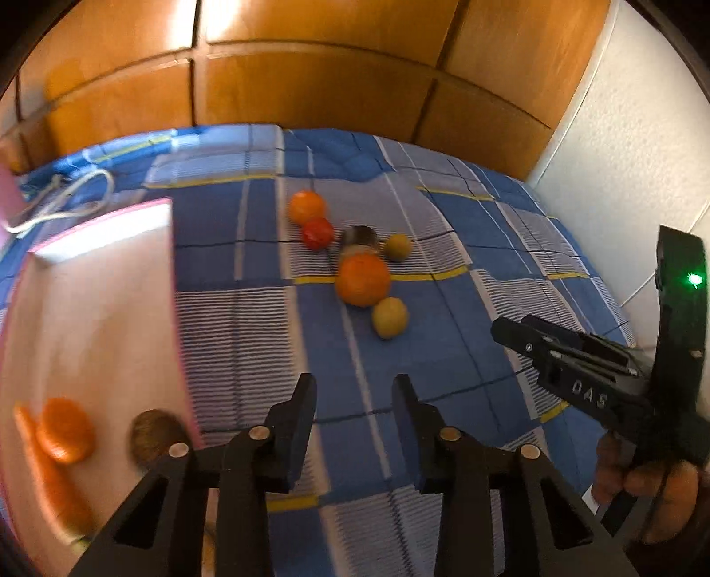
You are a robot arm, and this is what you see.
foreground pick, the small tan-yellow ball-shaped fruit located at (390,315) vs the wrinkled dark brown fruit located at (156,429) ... wrinkled dark brown fruit
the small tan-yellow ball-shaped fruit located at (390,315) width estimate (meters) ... 0.027
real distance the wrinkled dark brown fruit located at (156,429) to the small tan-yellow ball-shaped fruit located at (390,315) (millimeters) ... 161
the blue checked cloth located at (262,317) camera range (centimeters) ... 18.4
